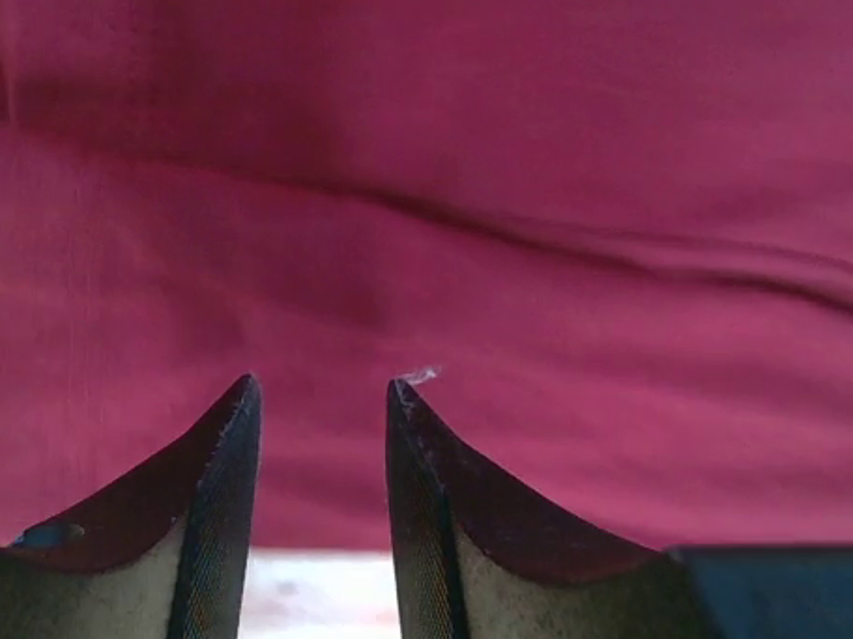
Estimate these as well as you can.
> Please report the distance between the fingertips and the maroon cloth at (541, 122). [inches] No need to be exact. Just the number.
3
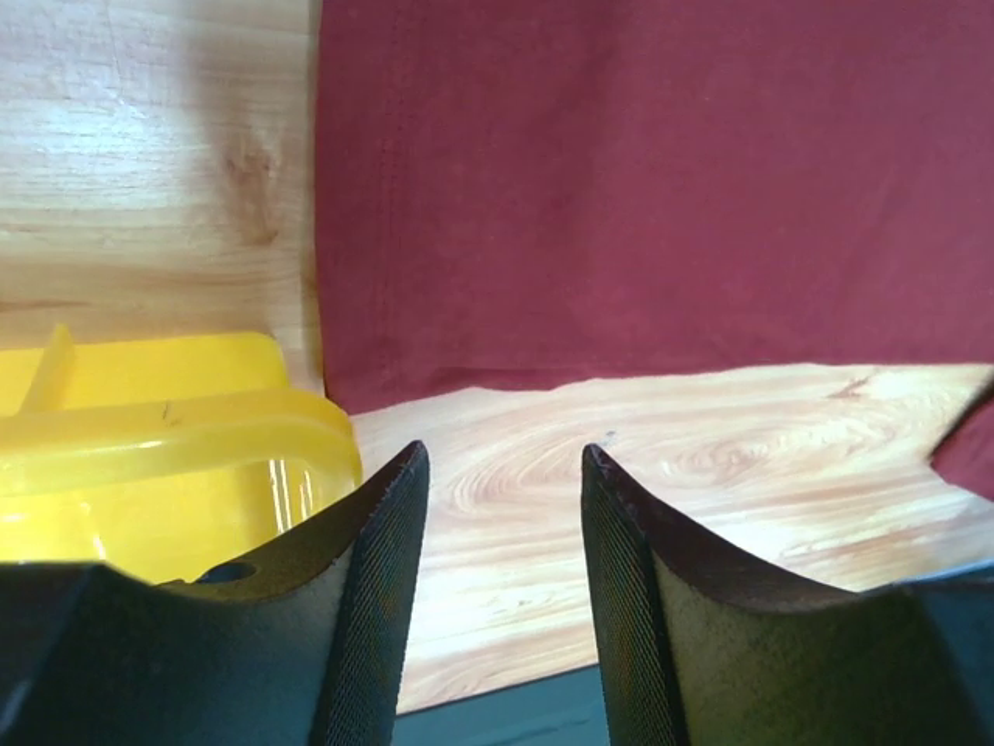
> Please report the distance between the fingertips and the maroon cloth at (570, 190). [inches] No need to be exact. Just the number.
3
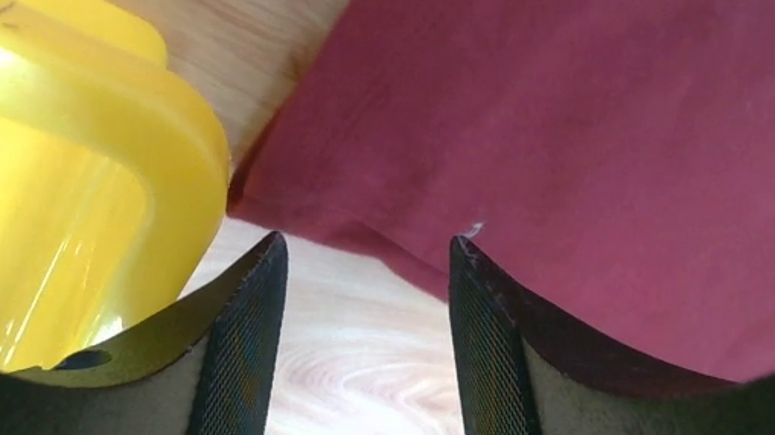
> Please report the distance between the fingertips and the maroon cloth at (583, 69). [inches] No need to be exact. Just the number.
3
